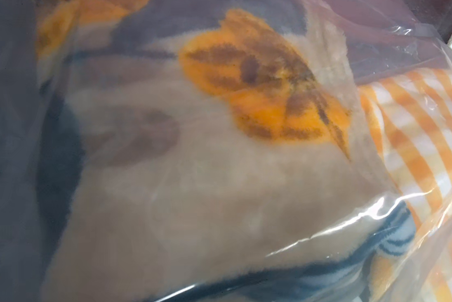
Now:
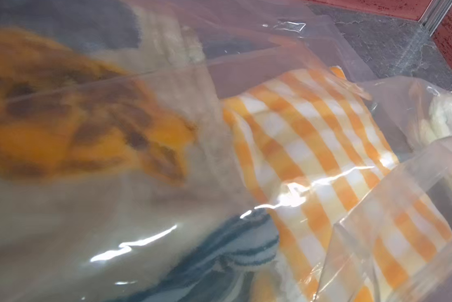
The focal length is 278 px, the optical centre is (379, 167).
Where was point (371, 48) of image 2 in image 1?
[414, 13]
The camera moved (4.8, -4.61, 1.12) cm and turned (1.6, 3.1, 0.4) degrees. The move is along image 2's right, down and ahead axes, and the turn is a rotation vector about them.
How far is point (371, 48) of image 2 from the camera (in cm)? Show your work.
Same point in image 1: (414, 13)
Lens distortion: small, but non-square pixels can throw off triangulation
Depth by eye ≈ 50.0 cm
